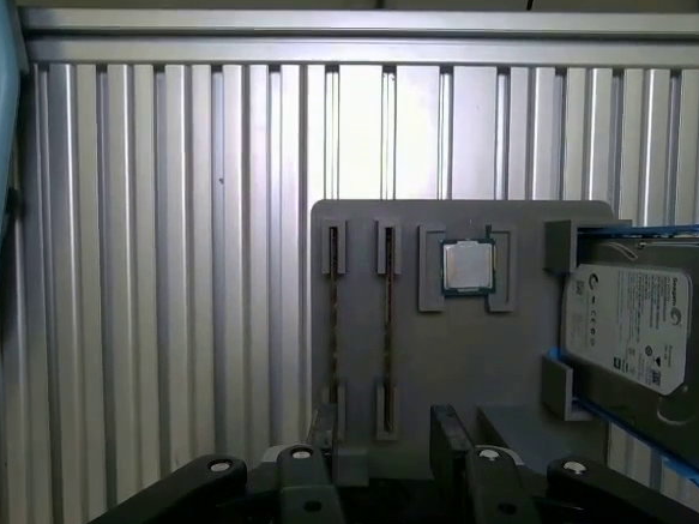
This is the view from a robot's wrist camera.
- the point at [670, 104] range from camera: 32.7 cm
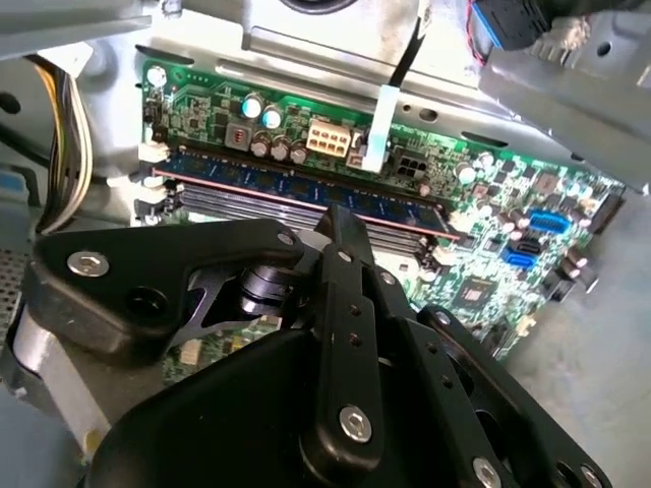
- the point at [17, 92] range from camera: 18.7 cm
